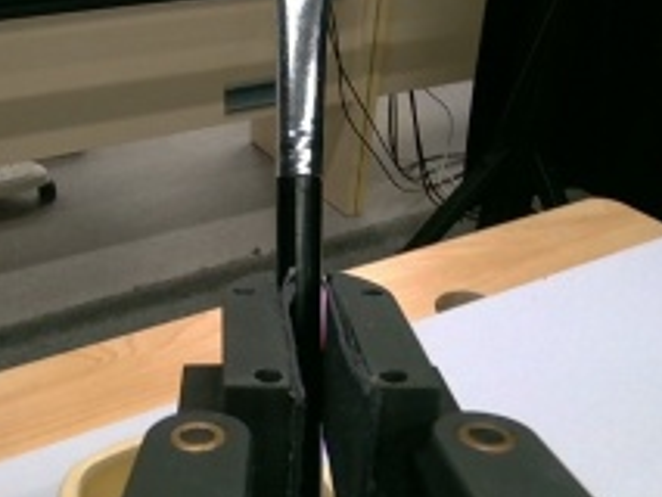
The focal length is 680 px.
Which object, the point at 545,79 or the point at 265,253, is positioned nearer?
the point at 545,79

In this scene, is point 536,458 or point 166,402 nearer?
point 536,458

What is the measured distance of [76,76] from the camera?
130.3 centimetres

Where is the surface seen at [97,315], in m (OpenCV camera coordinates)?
(-0.521, 0.148, 1.446)

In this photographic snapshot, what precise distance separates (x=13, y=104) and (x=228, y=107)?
0.467m

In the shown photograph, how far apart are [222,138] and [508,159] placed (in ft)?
3.514

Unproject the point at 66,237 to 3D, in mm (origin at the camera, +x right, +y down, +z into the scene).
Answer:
(-695, -30, 1700)

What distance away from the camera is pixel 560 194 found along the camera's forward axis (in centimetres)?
159.3

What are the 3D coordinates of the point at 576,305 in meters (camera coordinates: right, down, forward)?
(0.169, 0.041, 0.499)

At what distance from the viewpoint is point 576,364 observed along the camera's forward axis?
1.456 feet

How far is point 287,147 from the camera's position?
3.90 inches

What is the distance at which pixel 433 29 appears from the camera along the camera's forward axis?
1720mm

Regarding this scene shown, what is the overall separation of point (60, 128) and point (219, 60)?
366 mm

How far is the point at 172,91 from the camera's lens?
1435 mm

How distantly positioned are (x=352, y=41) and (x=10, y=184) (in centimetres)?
96.3

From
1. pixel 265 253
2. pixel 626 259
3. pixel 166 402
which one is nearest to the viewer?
pixel 166 402

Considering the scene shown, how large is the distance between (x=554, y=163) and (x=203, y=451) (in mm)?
1642

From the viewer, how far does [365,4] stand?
157.2 centimetres

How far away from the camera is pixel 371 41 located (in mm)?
1628

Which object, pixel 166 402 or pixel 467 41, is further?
pixel 467 41

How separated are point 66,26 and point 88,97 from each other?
14.9cm

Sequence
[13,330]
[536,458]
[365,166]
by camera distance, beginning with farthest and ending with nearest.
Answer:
1. [365,166]
2. [13,330]
3. [536,458]

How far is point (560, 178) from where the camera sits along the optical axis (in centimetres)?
163.1
